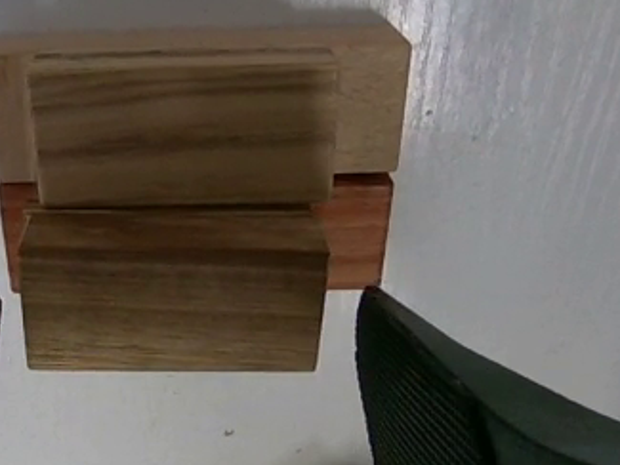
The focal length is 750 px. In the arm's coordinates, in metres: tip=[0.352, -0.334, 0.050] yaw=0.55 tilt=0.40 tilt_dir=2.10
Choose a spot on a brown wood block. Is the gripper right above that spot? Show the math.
Brown wood block: at (161, 288)
Going straight down, the gripper lands at: (173, 295)
Offset right in the picture ≈ -0.002 m
Offset up in the picture ≈ 0.005 m
Picture right, in the arm's axes = (cos(yaw), sin(yaw)) = (cos(0.55), sin(0.55)) = (0.853, 0.523)
Picture up, in the arm's axes = (-sin(yaw), cos(yaw)) = (-0.523, 0.853)
Move = offset right × picture right + offset up × picture up = -0.002 × (0.853, 0.523) + 0.005 × (-0.523, 0.853) = (-0.004, 0.003) m
New position = tip + move = (0.352, -0.334) + (-0.004, 0.003) = (0.348, -0.331) m
Length of the move = √((-0.004)² + 0.003²) = 0.005 m
Lined up (within 0.02 m)? 0.005 < 0.02, so yes
